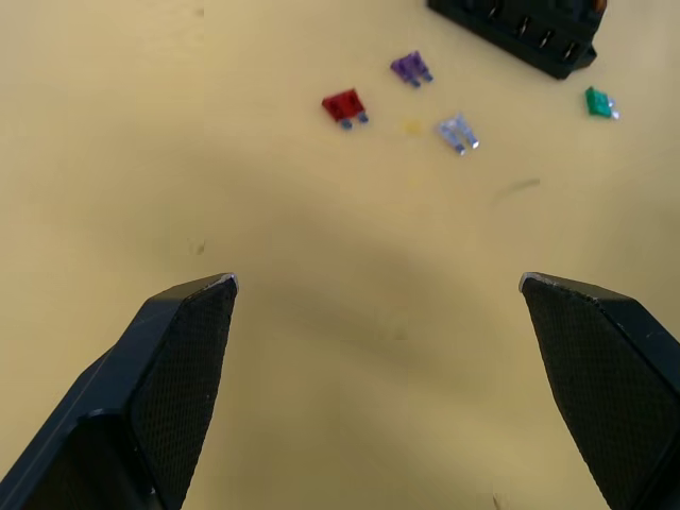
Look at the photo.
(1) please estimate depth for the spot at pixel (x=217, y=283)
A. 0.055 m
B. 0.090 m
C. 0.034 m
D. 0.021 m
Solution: B
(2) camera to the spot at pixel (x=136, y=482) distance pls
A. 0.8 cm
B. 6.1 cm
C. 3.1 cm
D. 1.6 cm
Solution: B
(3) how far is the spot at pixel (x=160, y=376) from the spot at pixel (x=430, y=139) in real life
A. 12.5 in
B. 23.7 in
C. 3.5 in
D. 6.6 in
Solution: D
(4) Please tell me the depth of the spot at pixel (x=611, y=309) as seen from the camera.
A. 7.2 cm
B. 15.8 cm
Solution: A
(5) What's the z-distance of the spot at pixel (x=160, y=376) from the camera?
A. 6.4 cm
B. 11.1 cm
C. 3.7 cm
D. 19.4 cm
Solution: A
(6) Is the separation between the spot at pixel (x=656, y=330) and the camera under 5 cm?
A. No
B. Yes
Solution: A
